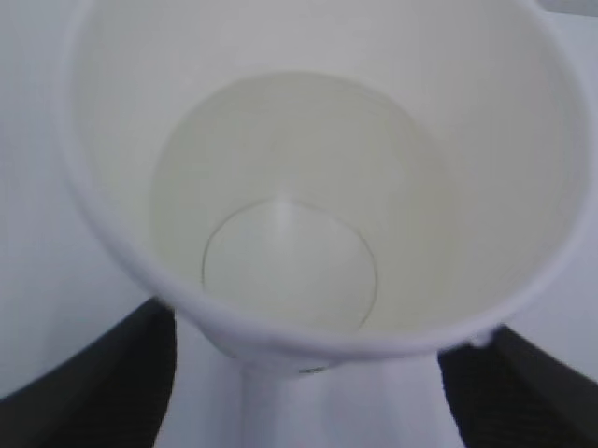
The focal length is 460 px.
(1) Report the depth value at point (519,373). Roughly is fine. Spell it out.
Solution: Eight centimetres.
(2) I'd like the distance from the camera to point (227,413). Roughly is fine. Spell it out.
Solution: Seventeen centimetres.
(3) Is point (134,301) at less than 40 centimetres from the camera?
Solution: Yes.
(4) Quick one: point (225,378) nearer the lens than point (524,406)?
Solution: No.
